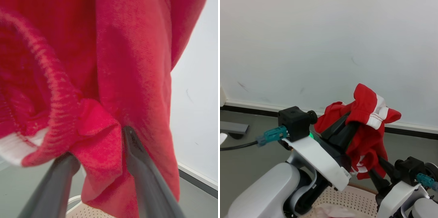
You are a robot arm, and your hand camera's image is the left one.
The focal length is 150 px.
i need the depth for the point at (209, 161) 536 mm
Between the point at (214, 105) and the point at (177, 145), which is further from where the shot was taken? The point at (177, 145)
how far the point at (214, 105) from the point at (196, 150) 197 mm
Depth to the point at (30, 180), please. 524 mm
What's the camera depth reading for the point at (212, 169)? 535 mm
